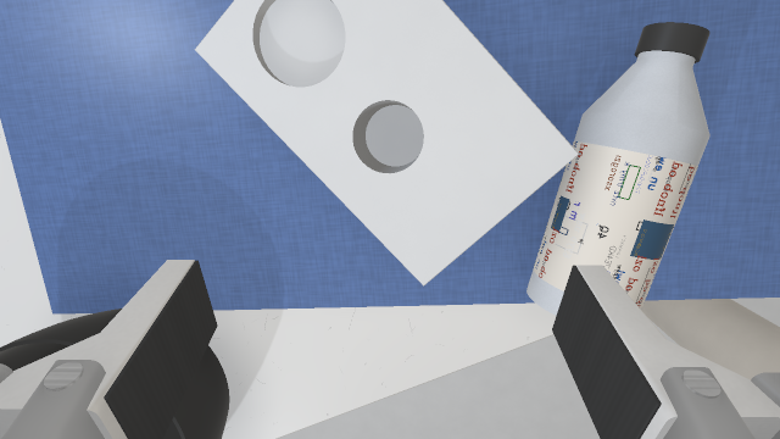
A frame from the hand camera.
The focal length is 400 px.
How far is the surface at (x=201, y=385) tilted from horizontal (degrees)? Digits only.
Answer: 81
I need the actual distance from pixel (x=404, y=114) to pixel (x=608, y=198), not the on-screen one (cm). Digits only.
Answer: 12
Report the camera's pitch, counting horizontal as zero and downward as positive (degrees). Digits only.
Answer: 76
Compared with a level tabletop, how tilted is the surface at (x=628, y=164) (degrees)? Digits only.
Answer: 25
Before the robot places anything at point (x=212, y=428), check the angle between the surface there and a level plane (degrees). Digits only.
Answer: 82
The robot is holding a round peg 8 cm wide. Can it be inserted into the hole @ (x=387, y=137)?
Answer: nope
